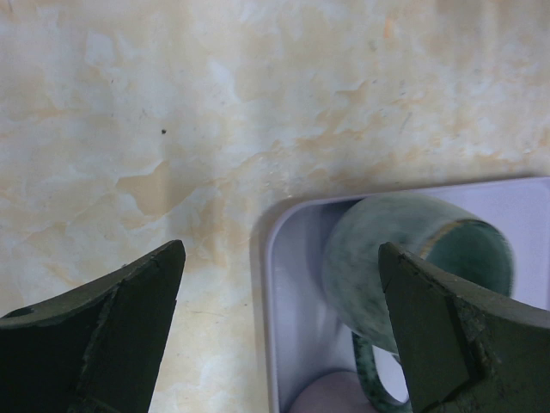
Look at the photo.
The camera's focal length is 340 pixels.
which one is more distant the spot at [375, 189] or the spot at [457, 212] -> the spot at [375, 189]
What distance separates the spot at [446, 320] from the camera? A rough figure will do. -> 3 in
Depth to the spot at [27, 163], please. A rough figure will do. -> 7 in
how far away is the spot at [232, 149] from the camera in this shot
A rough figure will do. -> 8 in
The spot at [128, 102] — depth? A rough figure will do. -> 7 in
